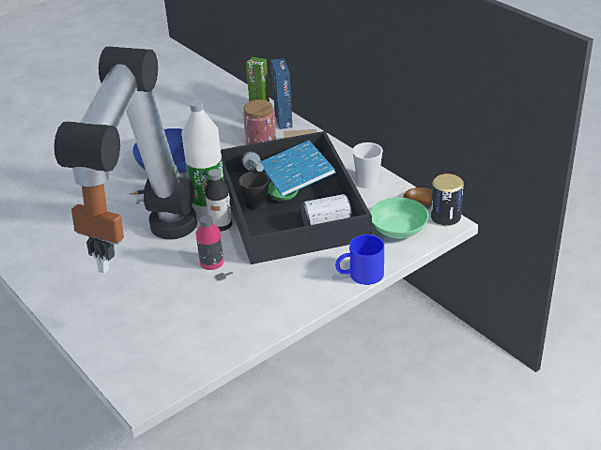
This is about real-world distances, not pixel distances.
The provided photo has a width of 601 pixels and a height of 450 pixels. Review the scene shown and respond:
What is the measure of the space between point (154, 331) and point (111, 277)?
8.90 inches

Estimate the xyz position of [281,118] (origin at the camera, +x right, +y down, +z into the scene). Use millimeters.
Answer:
(-55, -303, 2670)

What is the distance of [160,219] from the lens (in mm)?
2314

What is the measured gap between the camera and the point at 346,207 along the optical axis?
2271 millimetres

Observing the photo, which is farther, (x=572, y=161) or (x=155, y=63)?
(x=572, y=161)

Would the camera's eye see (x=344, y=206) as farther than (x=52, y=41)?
No

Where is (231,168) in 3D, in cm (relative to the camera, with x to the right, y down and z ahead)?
(-18.5, -15.2, 251.5)

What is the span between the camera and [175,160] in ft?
8.458

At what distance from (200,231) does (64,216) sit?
0.450 m

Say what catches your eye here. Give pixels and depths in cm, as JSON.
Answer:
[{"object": "cup", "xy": [254, 188], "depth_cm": 233.0}, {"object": "bottle", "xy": [200, 153], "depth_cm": 224.5}]

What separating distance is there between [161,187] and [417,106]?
946mm

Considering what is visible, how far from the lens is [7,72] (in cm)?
303.9

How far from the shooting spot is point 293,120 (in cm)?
272.7

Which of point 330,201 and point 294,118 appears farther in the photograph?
point 294,118

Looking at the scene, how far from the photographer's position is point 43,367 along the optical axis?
9.882ft

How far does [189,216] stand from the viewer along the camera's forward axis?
2.322 metres

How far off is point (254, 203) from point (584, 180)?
5.961 ft

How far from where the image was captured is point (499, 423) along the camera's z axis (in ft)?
9.022
